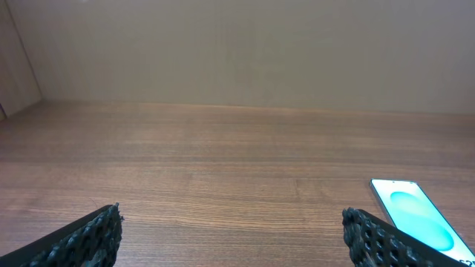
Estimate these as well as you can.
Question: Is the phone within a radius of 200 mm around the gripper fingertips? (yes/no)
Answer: No

